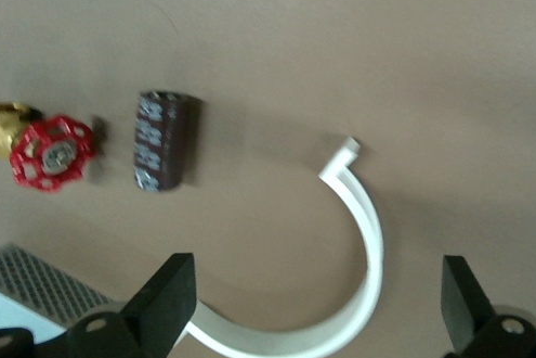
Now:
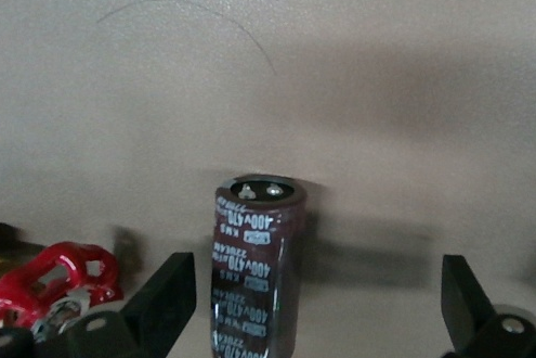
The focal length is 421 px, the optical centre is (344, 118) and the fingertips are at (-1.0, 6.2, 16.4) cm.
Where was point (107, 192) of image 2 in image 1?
[90, 94]
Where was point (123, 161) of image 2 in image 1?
[98, 77]
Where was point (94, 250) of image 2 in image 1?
[80, 124]
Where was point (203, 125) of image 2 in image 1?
[140, 62]
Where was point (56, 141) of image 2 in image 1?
[64, 64]
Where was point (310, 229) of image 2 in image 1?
[192, 120]
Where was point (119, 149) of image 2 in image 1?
[96, 70]
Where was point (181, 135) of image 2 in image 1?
[129, 66]
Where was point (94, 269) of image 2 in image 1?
[79, 132]
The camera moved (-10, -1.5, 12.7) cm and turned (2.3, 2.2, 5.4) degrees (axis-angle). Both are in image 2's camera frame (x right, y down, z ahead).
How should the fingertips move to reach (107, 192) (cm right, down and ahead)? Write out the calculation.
In image 1: (90, 94)
Lens distortion: small
Without the rotation = (90, 94) rotated by (-2.3, -2.2, -5.4) degrees = (67, 136)
Shift in y = 136 - 192 = -56 px
Pixels from centre = 136 - 118 = 18 px
Depth = (focal length * move down - pixels from centre * move ahead) / shift = (421 * (-1.5) - 18 * 12.7) / (-56) = (-631.5 - 228.6) / (-56) = -860.1 / (-56) = 15.4 cm
Right of the camera = (x - centre x) * depth / focal length = (107 - 344) * 15.4 / 421 = -8.7 cm
Down from the camera = (y - centre y) * depth / focal length = (192 - 118) * 15.4 / 421 = 2.7 cm
From the fingertips = (right, down, depth) - fingertips = (-8.7, 2.7, 15.4) - (-1.0, 6.2, 16.4) = (-7.7, -3.5, -1.0) cm
Between the fingers? no
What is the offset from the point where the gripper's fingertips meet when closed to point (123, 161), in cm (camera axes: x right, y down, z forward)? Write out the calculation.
In image 1: (98, 77)
Lens distortion: small
Without the rotation = (98, 77) rotated by (-2.3, -2.2, -5.4) degrees = (74, 118)
Shift in x = 74 - 123 = -49 px
Pixels from centre = 74 - 344 = -270 px
Depth = (focal length * move right - pixels from centre * move ahead) / shift = (421 * (-10) - (-270) * 12.7) / (-49) = (-4210 - (-3429)) / (-49) = -781 / (-49) = 15.9 cm
Right of the camera = (x - centre x) * depth / focal length = (123 - 344) * 15.9 / 421 = -8.3 cm
Down from the camera = (y - centre y) * depth / focal length = (161 - 118) * 15.9 / 421 = 1.6 cm
From the fingertips = (right, down, depth) - fingertips = (-8.3, 1.6, 15.9) - (-1.0, 6.2, 16.4) = (-7.3, -4.6, -0.5) cm
Between the fingers? no
